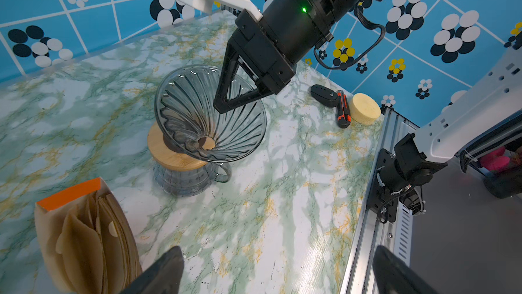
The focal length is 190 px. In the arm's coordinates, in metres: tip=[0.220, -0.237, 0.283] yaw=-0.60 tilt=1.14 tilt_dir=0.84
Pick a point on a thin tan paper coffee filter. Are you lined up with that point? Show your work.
Thin tan paper coffee filter: pixel (77, 238)
Spot straight below the gripper: (227, 289)
Gap right in the picture: about -0.174 m
Gap up in the picture: about 0.038 m
Picture right, in the arm's axes = (cos(yaw), sin(yaw)) = (cos(-0.60), sin(-0.60)) = (0.825, -0.565)
Picture up, in the arm's axes = (-sin(yaw), cos(yaw)) = (0.565, 0.825)
Move = gap right * picture right + gap up * picture up = -0.174 * (0.825, -0.565) + 0.038 * (0.565, 0.825) = (-0.122, 0.130) m
Target = tip + move = (0.220, -0.237) + (-0.122, 0.130) = (0.098, -0.107) m
Length of the move = sqrt((-0.122)^2 + 0.130^2) = 0.178 m
Lined up (within 0.02 m)? 0.178 >= 0.02, so no
